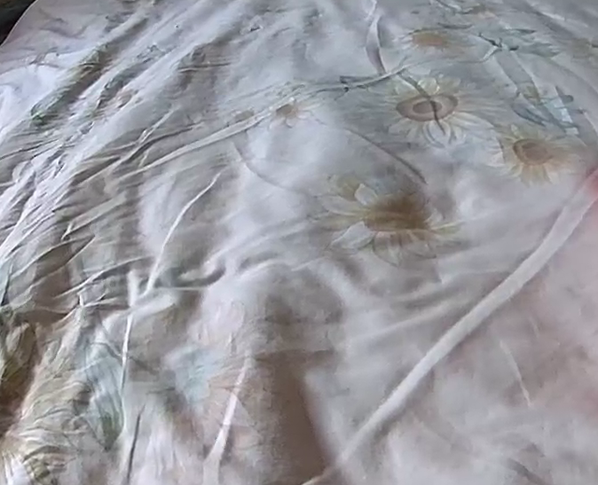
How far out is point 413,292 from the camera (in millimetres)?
290

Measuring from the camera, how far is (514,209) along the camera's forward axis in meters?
0.33

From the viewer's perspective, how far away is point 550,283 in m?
0.28

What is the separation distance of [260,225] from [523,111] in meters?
0.24

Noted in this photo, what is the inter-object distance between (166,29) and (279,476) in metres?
0.85

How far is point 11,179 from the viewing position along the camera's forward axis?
503 millimetres

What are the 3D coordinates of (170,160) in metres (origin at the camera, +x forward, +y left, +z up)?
(0.434, 0.104, 0.070)

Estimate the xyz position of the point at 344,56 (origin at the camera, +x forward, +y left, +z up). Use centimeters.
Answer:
(58.6, -4.1, 21.0)

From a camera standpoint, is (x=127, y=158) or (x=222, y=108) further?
(x=222, y=108)

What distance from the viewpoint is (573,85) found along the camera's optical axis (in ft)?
1.49

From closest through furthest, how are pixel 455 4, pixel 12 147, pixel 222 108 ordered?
pixel 222 108
pixel 12 147
pixel 455 4

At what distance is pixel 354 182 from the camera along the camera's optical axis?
36.0cm

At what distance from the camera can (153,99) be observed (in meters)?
0.52

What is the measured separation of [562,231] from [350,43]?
1.337ft

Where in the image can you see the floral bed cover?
[180, 259]

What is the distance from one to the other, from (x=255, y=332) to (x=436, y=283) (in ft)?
0.33

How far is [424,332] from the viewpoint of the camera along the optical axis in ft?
0.88

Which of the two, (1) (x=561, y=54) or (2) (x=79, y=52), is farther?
(2) (x=79, y=52)
